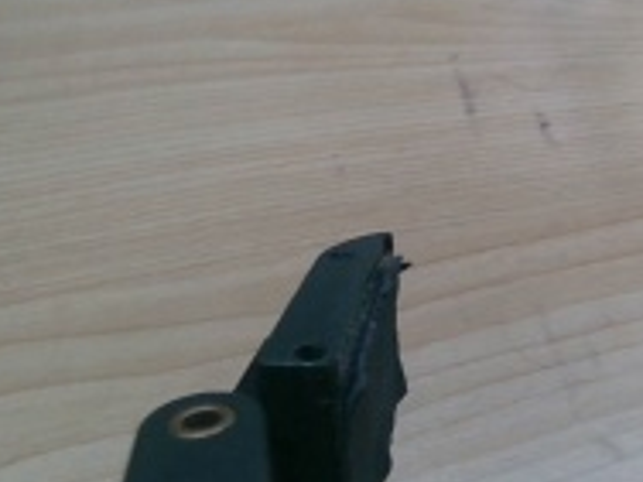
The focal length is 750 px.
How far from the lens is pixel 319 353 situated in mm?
77

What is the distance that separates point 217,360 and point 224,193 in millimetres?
53

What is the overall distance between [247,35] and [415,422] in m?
0.151

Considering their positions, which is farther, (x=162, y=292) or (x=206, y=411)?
(x=162, y=292)

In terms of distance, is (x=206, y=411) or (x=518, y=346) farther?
(x=518, y=346)

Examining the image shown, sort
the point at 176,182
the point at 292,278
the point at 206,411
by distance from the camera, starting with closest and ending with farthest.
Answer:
the point at 206,411 < the point at 292,278 < the point at 176,182

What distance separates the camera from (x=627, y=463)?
15.3 cm

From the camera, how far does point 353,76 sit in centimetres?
24.2

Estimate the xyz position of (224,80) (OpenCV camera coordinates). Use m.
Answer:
(-0.029, -0.051, 0.246)

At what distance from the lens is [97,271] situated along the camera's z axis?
0.666ft

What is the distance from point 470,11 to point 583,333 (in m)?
0.134

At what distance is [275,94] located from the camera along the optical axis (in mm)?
240

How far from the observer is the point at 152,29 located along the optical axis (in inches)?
10.46

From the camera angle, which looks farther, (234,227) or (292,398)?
(234,227)

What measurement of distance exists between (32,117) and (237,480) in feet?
0.666

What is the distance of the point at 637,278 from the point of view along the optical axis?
0.182 m

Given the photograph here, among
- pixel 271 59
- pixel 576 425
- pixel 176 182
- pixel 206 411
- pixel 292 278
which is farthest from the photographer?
pixel 271 59

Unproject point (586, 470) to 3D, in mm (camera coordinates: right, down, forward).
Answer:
(57, 50, 153)

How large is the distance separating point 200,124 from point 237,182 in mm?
28

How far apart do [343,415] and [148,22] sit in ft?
0.730

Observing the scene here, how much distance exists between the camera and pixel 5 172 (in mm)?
229

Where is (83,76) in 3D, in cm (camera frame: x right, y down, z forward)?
(-7.2, -5.2, 25.3)

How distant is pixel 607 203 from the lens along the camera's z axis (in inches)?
7.79
